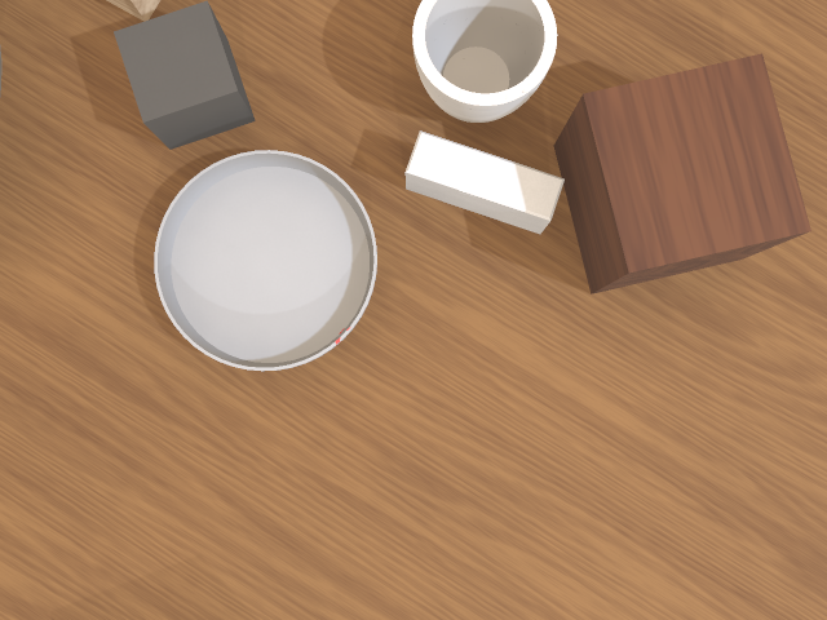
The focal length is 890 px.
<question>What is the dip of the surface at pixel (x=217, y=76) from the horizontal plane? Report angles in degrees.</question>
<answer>0</answer>
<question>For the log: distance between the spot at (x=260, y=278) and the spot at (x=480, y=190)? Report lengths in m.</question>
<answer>0.083</answer>
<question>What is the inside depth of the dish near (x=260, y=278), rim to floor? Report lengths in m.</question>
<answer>0.010</answer>
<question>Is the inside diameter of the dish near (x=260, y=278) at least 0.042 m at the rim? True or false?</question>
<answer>True</answer>
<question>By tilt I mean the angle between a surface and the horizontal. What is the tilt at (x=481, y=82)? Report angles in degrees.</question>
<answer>0</answer>
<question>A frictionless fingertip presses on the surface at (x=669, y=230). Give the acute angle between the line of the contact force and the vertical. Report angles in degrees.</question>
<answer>0</answer>
